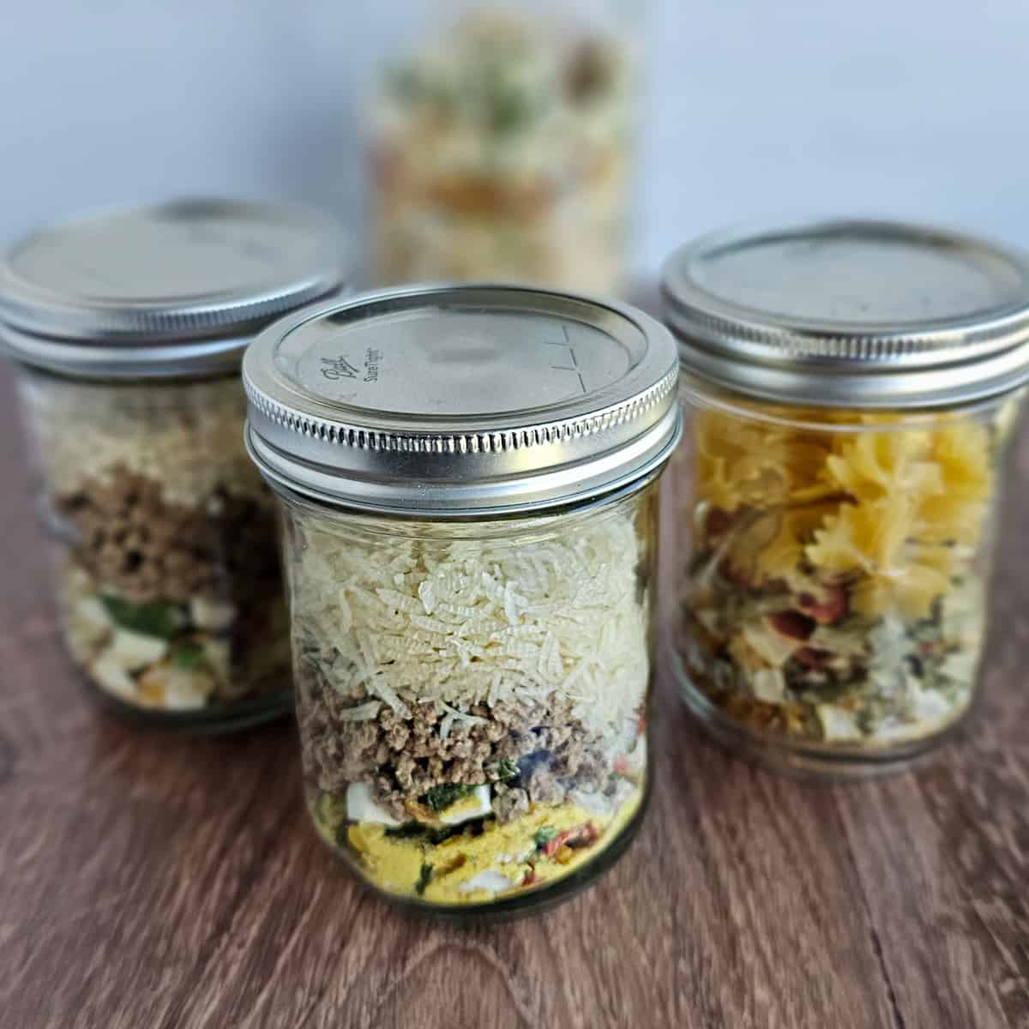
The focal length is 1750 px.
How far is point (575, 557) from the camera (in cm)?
37.7
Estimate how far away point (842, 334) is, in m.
0.402
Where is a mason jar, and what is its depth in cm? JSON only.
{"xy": [470, 580], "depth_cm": 36.8}
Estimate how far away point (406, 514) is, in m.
0.359
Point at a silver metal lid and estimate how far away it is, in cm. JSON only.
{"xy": [462, 400], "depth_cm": 36.8}
